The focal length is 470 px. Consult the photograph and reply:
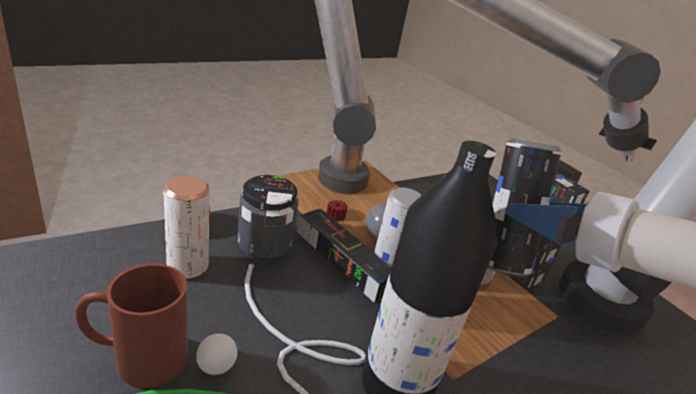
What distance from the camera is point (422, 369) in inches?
18.68

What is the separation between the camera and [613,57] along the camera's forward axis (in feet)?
2.230

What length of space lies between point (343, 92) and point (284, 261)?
0.306m

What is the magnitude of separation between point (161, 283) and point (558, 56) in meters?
0.639

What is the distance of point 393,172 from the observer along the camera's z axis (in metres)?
2.882

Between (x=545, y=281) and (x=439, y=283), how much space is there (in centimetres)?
43.0

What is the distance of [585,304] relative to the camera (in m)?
0.689

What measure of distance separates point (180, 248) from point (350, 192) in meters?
0.362

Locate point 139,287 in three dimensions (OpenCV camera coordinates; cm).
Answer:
(-22.2, 9.6, 50.7)

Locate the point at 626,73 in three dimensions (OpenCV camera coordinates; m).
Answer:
(0.414, -0.184, 0.672)

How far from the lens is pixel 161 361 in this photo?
0.486 meters

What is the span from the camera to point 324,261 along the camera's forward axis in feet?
2.345

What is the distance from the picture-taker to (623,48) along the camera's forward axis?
0.685 meters

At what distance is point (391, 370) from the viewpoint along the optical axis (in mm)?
487

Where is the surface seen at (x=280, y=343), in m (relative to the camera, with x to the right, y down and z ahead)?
(-0.082, 0.178, 0.573)

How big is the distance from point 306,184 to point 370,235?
200 millimetres

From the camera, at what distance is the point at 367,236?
78.5 centimetres
